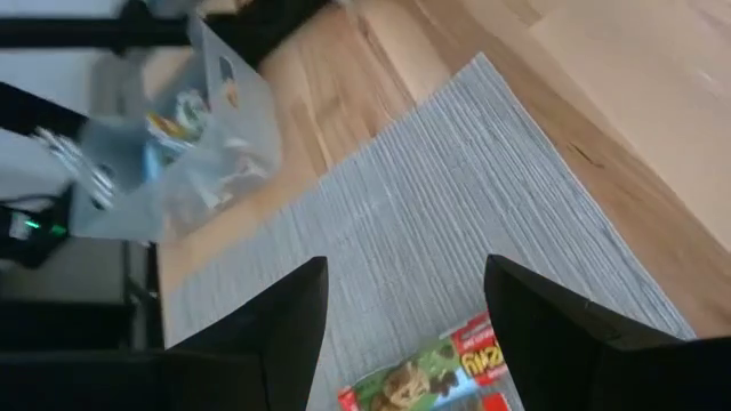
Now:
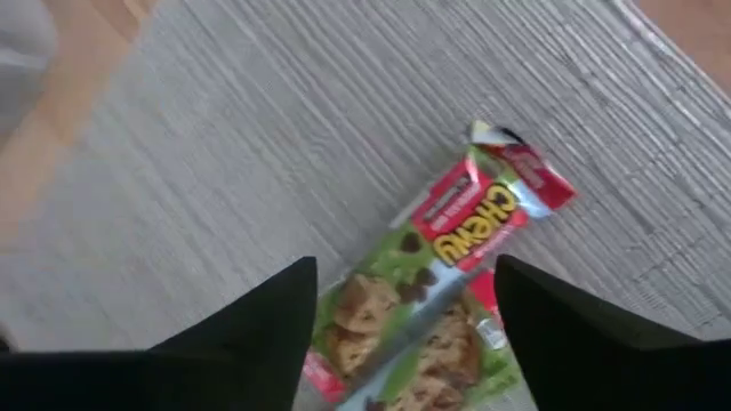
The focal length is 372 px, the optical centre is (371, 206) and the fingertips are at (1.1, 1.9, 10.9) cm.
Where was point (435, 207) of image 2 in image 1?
[469, 333]
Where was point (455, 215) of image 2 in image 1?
[480, 342]
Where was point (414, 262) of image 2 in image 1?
[446, 365]
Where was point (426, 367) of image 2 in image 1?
out of view
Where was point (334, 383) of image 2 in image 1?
out of view
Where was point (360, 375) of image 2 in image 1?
out of view
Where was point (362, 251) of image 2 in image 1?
[415, 348]
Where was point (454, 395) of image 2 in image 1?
out of view
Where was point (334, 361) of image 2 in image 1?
out of view
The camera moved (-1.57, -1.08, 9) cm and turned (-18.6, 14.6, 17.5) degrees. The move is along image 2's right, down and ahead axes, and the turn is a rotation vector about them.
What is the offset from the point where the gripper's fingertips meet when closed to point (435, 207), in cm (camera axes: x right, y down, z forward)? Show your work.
Same point in image 1: (469, 333)
Lens distortion: small
Corrected for the turn = (469, 333) rotated by (18.6, -14.6, -17.5) degrees = (384, 188)
Shift in x = 384 − 435 = -51 px
Pixels from centre = 384 − 371 = 13 px
Depth = (focal length × move right − pixels from centre × move ahead) / shift = (372 × (-1.57) − 13 × 9) / (-51) = (-584.04 − 117) / (-51) = -701.04 / (-51) = 13.7 cm
Right of the camera = (x − centre x) × depth / focal length = (435 − 371) × 13.7 / 372 = 2.4 cm
Down from the camera = (y − centre y) × depth / focal length = (207 − 206) × 13.7 / 372 = 0.0 cm
Offset = (right, down, depth) − fingertips = (2.4, 0.0, 13.7) − (1.1, 1.9, 10.9) = (1.3, -1.9, 2.8) cm
Is that point where the fingertips would close? no
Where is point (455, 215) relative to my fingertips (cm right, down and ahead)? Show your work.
Same point in image 1: (480, 342)
Lens distortion: small
Corrected for the turn = (480, 342) rotated by (18.6, -14.6, -17.5) degrees = (395, 193)
Shift in x = 395 − 455 = -60 px
Pixels from centre = 395 − 371 = 24 px
Depth = (focal length × move right − pixels from centre × move ahead) / shift = (372 × (-1.57) − 24 × 9) / (-60) = (-584.04 − 216) / (-60) = -800.04 / (-60) = 13.3 cm
Right of the camera = (x − centre x) × depth / focal length = (455 − 371) × 13.3 / 372 = 3.0 cm
Down from the camera = (y − centre y) × depth / focal length = (215 − 206) × 13.3 / 372 = 0.3 cm
Offset = (right, down, depth) − fingertips = (3.0, 0.3, 13.3) − (1.1, 1.9, 10.9) = (1.9, -1.6, 2.4) cm
Is that point where the fingertips would close? no
